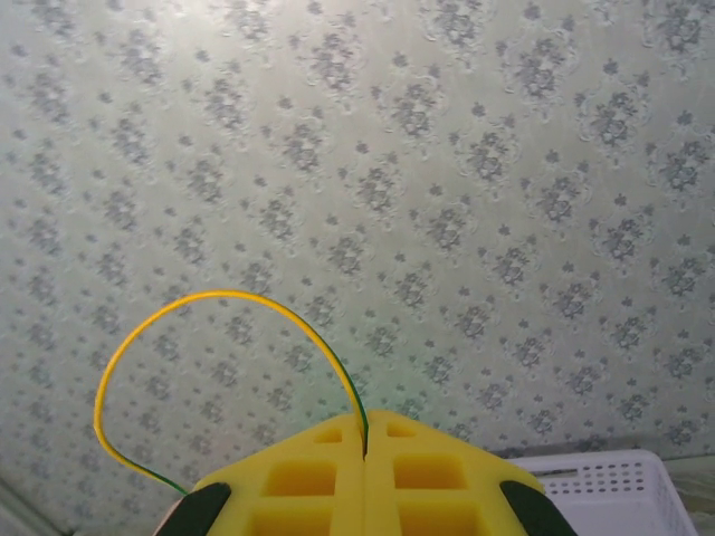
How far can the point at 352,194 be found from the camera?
465 mm

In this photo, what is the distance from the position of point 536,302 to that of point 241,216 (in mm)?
353

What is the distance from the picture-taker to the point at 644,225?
1.472 ft

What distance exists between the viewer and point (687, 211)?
43.7cm

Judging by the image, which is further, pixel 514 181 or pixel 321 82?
pixel 514 181

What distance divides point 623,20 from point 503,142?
133mm

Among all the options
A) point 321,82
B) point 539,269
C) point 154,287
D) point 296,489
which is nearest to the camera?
point 296,489

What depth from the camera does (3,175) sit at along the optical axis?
493mm

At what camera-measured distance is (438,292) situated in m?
0.514

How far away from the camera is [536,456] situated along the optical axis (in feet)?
2.092

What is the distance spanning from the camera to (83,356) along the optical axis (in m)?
0.626

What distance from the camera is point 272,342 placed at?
0.576 metres

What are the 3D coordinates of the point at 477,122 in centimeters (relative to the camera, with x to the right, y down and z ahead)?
(11.3, -14.0, 41.5)

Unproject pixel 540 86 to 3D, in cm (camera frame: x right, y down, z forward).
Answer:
(16.5, -16.6, 39.4)

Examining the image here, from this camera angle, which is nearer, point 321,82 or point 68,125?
point 321,82

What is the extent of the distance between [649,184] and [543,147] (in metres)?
0.114

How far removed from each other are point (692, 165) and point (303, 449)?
490 millimetres
